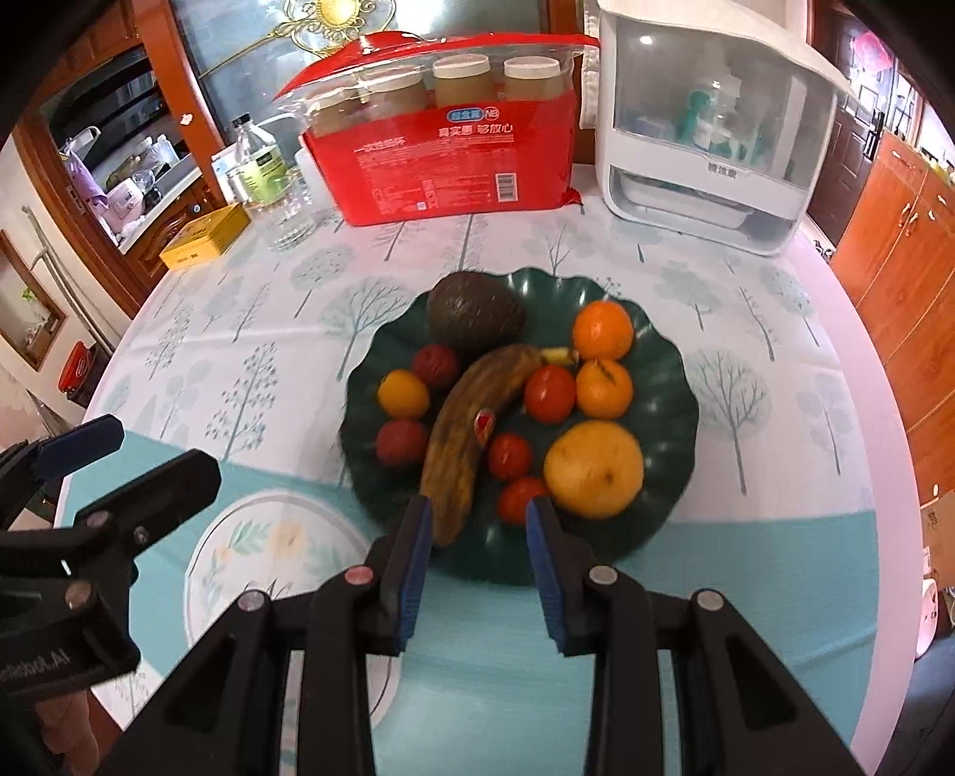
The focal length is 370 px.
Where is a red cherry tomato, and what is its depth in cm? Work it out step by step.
Location: (548, 391)
Edge pixels: (550, 365), (550, 424)
Size in the image = 424 - 365 = 59 px
Real size ≈ 3.7 cm
Distance = focal length × real size / size in the image = 370 × 3.7 / 59 = 23.2 cm
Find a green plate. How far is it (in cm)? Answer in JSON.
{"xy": [489, 551], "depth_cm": 19.8}
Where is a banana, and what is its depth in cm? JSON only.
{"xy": [495, 378], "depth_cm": 22.3}
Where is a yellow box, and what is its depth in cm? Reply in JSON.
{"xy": [203, 238], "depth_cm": 41.7}
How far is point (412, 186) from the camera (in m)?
0.346
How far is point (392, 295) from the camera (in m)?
0.330
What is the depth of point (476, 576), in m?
0.181
